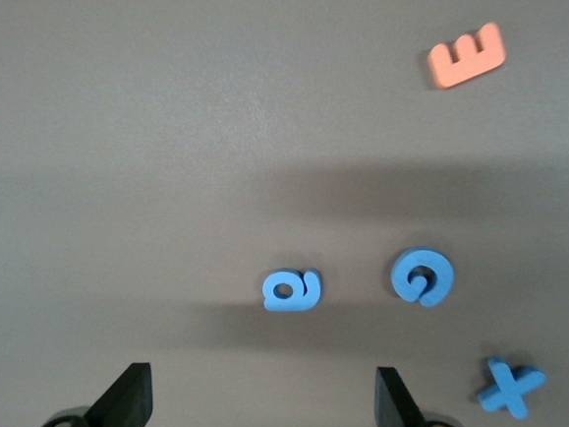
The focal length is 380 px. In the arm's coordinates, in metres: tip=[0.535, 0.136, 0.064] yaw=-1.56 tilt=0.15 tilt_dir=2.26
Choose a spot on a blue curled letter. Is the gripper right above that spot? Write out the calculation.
Blue curled letter: at (306, 285)
Where the gripper would land: (284, 321)
Offset right in the picture ≈ 0.013 m
Offset up in the picture ≈ 0.024 m
Picture right, in the arm's axes = (cos(yaw), sin(yaw)) = (cos(-1.56), sin(-1.56)) = (0.011, -1.000)
Picture up, in the arm's axes = (-sin(yaw), cos(yaw)) = (1.000, 0.011)
Move = offset right * picture right + offset up * picture up = 0.013 * (0.011, -1.000) + 0.024 * (1.000, 0.011) = (0.024, -0.013) m
Target = tip + move = (0.535, 0.136) + (0.024, -0.013) = (0.559, 0.123) m
Length of the move = sqrt(0.024^2 + (-0.013)^2) = 0.027 m
Lined up (within 0.02 m)? 0.027 >= 0.02, so no
